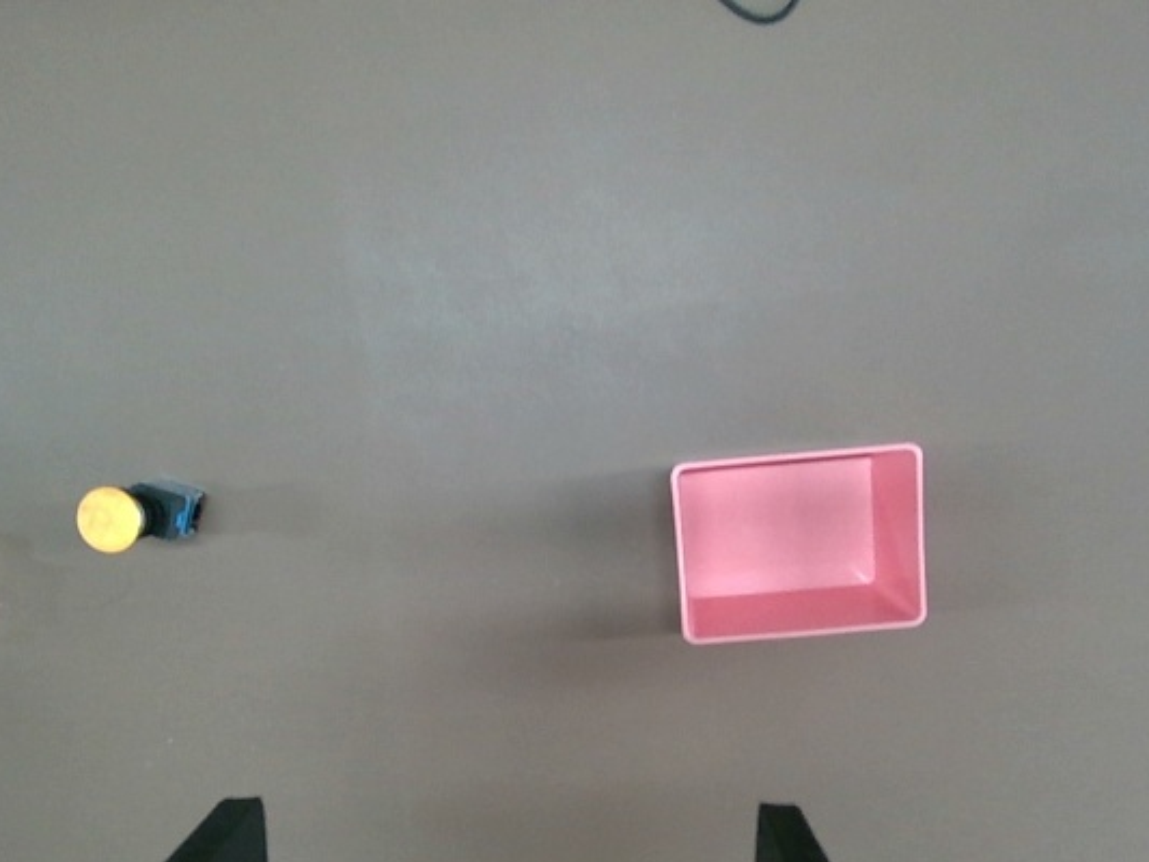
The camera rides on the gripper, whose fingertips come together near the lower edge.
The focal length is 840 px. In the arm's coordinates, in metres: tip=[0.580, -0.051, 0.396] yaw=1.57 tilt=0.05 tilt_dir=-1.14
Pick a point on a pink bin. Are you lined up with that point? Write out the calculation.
Pink bin: at (800, 544)
Where the gripper would land: (582, 527)
Error right in the image ≈ 0.146 m
Error up in the image ≈ -0.012 m
Image right, in the arm's axes = (cos(yaw), sin(yaw)) = (cos(1.57), sin(1.57)) = (0.001, 1.000)
Image up, in the arm's axes = (-sin(yaw), cos(yaw)) = (-1.000, 0.001)
Move = error right · image right + error up · image up = 0.146 · (0.001, 1.000) + (-0.012) · (-1.000, 0.001) = (0.012, 0.146) m
Goal = tip + move = (0.580, -0.051) + (0.012, 0.146) = (0.592, 0.095) m
Length of the move = √(0.012² + 0.146²) = 0.146 m
Lined up (within 0.02 m)? 0.146 ≥ 0.02, so no
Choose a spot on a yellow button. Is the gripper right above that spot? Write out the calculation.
Yellow button: at (111, 518)
Where the gripper would land: (582, 527)
Error right in the image ≈ -0.276 m
Error up in the image ≈ 0.018 m
Image right, in the arm's axes = (cos(yaw), sin(yaw)) = (cos(1.57), sin(1.57)) = (0.001, 1.000)
Image up, in the arm's axes = (-sin(yaw), cos(yaw)) = (-1.000, 0.001)
Move = error right · image right + error up · image up = -0.276 · (0.001, 1.000) + 0.018 · (-1.000, 0.001) = (-0.018, -0.276) m
Goal = tip + move = (0.580, -0.051) + (-0.018, -0.276) = (0.562, -0.327) m
Length of the move = √((-0.018)² + (-0.276)²) = 0.277 m
Lined up (within 0.02 m)? 0.277 ≥ 0.02, so no
